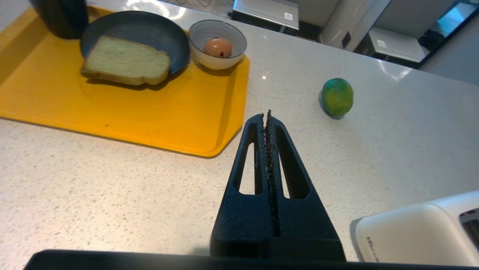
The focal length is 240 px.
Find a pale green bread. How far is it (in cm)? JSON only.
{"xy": [127, 60], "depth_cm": 42.4}
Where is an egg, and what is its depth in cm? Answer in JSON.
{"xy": [218, 47], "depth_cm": 48.3}
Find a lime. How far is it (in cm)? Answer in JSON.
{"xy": [337, 96], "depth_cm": 47.4}
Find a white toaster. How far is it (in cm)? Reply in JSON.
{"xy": [419, 233], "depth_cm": 27.2}
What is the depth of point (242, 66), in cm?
48.1
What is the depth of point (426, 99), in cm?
61.5
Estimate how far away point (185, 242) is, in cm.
32.5
